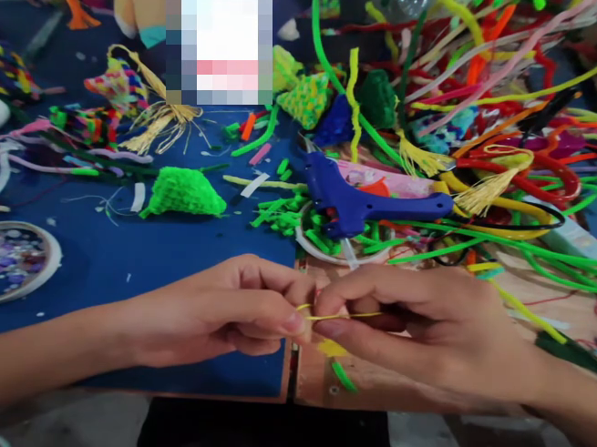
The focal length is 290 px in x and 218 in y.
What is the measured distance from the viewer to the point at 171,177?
0.213 metres

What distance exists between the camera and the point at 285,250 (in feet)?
0.788

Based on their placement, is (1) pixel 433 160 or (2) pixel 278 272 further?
(1) pixel 433 160

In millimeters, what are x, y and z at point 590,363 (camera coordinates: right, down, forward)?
(230, 147, 226)

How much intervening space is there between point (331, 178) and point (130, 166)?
0.182 meters

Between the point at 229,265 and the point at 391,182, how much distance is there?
20.4cm

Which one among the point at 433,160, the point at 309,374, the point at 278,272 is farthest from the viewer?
the point at 433,160

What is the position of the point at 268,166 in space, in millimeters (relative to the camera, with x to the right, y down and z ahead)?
(-29, -71, 290)

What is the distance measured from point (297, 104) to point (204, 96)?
15.5 cm

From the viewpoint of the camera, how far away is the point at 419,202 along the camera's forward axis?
0.815 ft

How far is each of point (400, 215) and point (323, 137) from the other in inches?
5.22

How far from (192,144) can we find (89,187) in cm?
10.8

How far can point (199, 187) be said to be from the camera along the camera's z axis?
230 millimetres

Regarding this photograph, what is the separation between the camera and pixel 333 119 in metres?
0.297

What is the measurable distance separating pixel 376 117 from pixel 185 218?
0.215m

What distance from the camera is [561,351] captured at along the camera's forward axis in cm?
22.7

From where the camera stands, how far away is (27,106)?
0.988 feet

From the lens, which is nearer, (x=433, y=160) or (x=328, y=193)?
(x=328, y=193)

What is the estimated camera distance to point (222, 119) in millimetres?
319

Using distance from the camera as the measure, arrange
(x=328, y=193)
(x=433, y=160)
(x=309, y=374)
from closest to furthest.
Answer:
(x=309, y=374) < (x=328, y=193) < (x=433, y=160)

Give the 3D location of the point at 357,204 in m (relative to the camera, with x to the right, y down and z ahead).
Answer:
(0.046, -0.019, 0.242)

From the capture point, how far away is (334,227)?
0.769 feet
